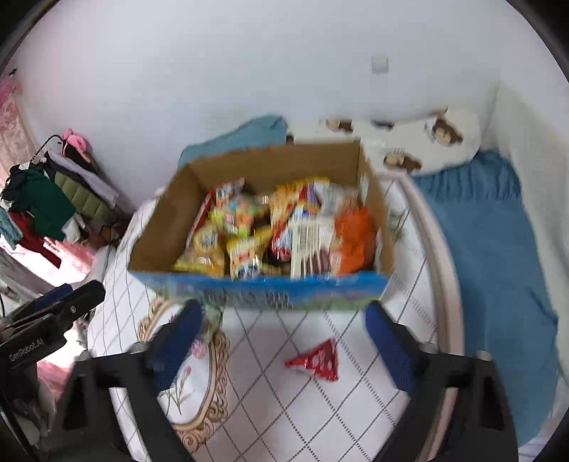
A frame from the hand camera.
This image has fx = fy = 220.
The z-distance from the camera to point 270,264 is 31.7 centimetres.
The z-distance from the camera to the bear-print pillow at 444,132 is 68.2 centimetres.
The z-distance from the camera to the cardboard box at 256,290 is 22.5 centimetres.
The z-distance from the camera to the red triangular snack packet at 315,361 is 23.2 centimetres.
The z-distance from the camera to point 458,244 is 28.0 centimetres.
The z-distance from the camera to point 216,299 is 27.5 centimetres.
